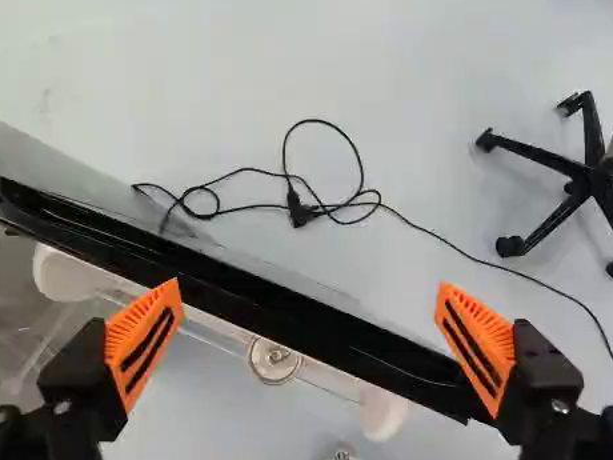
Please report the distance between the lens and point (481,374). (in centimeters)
I'd estimate 13.6 centimeters.
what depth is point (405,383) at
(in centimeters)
Depth: 24.0 centimeters.
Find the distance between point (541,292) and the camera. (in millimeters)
The depth is 1032 millimeters.
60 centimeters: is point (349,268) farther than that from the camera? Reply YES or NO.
YES.
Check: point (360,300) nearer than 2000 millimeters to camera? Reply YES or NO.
YES.
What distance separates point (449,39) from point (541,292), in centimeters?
Close to 96.4 centimeters.
